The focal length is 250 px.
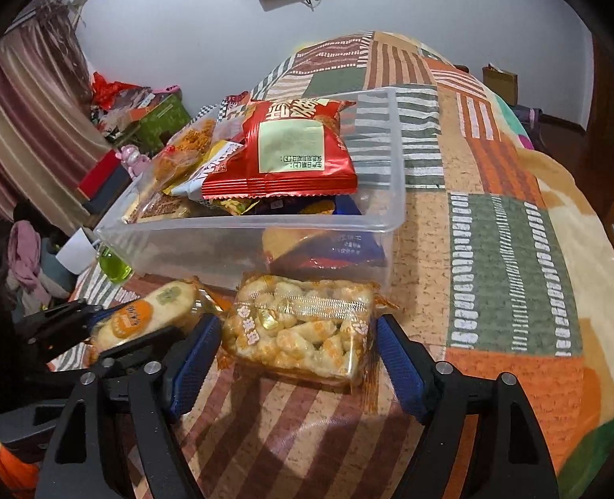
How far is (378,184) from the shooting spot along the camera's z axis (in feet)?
0.65

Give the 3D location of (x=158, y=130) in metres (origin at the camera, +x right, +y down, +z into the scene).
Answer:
(-0.944, -0.777, 1.240)

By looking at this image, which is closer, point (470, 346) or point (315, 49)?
point (470, 346)

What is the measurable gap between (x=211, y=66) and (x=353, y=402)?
183.6 cm

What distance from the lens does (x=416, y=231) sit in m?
0.16

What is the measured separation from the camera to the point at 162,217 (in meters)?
0.17

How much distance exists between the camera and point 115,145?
1228 mm

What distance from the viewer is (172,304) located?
127mm

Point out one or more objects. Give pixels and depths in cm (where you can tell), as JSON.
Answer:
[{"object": "white cup", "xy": [77, 251]}, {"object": "red bag", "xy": [287, 151], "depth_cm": 12.0}]

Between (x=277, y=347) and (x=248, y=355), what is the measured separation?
1.5 centimetres

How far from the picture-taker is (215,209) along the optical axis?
0.488 feet

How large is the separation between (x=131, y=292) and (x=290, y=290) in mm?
207

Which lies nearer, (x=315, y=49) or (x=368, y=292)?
(x=368, y=292)

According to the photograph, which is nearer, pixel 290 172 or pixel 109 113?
pixel 290 172

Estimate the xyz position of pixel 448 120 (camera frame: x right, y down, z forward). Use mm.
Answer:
(198, -181, 267)

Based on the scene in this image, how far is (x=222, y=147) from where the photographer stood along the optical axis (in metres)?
0.18

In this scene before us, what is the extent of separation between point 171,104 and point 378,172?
1.79 m

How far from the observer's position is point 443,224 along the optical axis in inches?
6.03
